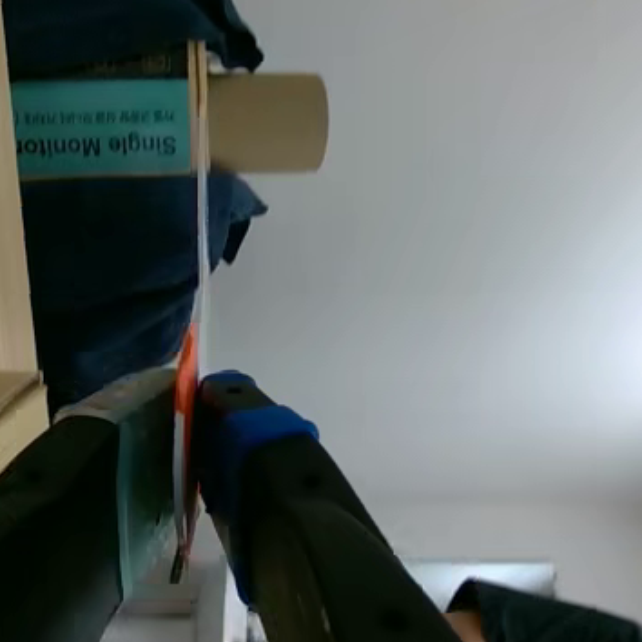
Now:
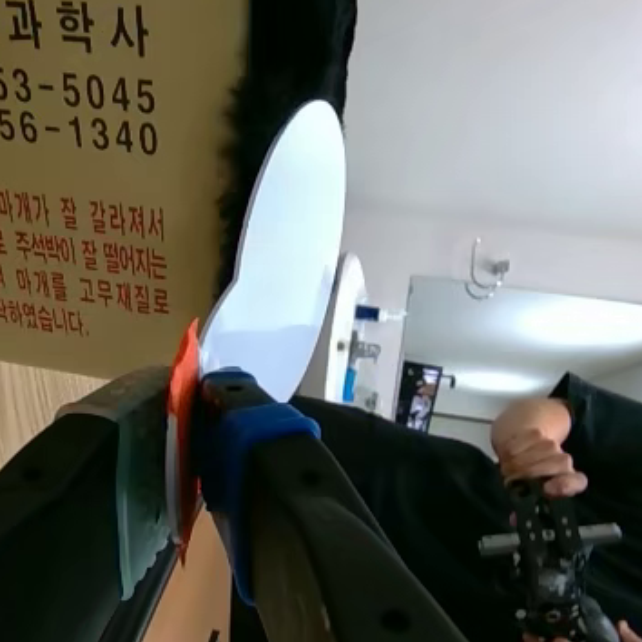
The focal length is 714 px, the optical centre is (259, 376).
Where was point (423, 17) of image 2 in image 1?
[265, 349]
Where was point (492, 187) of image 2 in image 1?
[357, 472]
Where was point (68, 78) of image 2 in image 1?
out of view
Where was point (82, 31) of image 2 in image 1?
out of view
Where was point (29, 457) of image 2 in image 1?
on the gripper
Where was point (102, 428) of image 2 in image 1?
on the gripper
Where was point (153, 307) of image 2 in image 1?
out of view
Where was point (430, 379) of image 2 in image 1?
out of view
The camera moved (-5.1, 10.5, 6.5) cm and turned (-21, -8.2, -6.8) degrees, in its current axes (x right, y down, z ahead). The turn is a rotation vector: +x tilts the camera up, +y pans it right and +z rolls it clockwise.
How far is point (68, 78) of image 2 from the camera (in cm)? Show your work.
In image 1: out of view, so can't triangulate
Estimated depth ≈ 13.1 cm
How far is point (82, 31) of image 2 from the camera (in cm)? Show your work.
In image 1: out of view, so can't triangulate
Estimated depth ≈ 12.4 cm
